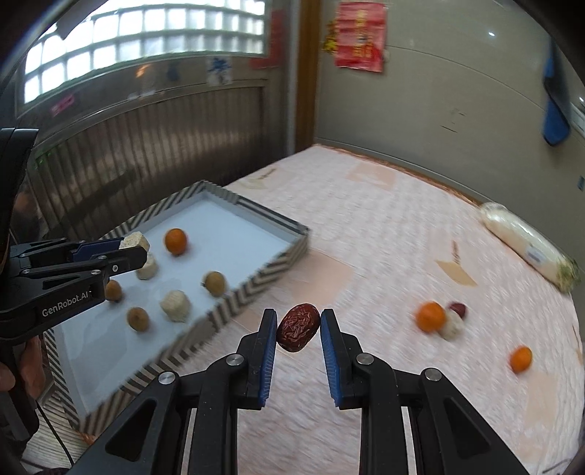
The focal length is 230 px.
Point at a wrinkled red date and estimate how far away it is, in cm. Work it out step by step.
Pixel: (299, 325)
Edges: (285, 315), (311, 338)
Span in the image = √((311 - 285)² + (338 - 315)²) = 35 px
Real span ≈ 1.8 cm
Depth = focal length · real span / span in the image = 230 · 1.8 / 35 = 11.8 cm
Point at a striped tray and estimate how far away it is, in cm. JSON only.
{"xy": [169, 360], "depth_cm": 15.5}
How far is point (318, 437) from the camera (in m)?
0.13
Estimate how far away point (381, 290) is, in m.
0.24
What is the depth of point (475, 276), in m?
0.26
